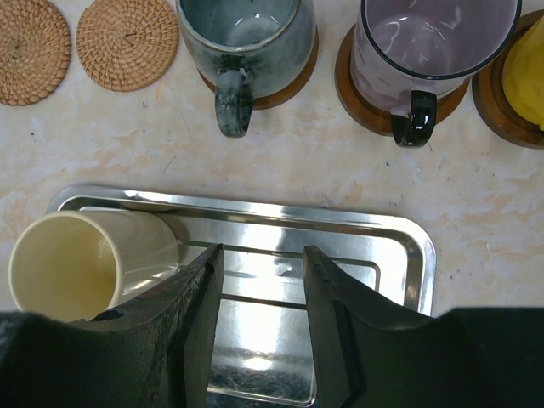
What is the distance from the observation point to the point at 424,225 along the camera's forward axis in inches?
11.02

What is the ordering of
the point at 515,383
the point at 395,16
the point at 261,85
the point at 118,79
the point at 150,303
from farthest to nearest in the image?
the point at 118,79, the point at 395,16, the point at 261,85, the point at 150,303, the point at 515,383

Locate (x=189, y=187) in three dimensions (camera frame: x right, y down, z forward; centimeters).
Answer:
(-7.4, -1.7, 30.2)

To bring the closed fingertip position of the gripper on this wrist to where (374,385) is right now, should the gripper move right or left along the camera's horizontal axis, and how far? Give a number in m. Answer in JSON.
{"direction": "right", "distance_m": 0.022}

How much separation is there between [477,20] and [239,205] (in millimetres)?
216

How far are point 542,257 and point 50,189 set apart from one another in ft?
1.45

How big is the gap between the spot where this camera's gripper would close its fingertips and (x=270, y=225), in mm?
144

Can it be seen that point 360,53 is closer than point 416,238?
Yes

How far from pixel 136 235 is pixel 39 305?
0.253ft

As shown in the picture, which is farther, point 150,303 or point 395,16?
point 395,16

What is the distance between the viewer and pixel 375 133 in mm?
283

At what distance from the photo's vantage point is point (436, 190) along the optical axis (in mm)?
279

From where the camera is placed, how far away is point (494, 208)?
0.27 m

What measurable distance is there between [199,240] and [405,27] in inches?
9.79

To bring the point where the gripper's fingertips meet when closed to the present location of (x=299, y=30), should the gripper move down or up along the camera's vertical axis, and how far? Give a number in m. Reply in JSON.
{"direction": "up", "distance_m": 0.134}

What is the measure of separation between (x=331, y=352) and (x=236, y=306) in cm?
22.3

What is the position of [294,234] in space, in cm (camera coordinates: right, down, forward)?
(2.0, 2.4, 29.0)

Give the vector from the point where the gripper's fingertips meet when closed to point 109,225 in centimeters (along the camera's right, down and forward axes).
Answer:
(-10.5, -0.7, 7.2)

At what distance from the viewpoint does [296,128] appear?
29.2 cm

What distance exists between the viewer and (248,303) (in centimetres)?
29.5

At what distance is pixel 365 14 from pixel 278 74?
66mm

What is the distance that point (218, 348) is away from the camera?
0.30 m

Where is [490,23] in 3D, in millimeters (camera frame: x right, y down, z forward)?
(135, -113, 203)

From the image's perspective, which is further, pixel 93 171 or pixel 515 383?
pixel 93 171

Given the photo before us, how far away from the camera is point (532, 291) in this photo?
270 millimetres

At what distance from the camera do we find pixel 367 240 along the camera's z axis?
28.3 cm

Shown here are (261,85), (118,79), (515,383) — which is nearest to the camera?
(515,383)
